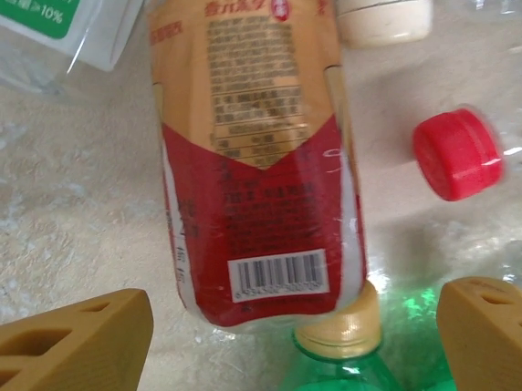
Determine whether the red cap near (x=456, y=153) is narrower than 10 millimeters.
no
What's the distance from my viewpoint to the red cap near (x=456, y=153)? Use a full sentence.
The depth of the red cap near (x=456, y=153) is 119 millimeters.
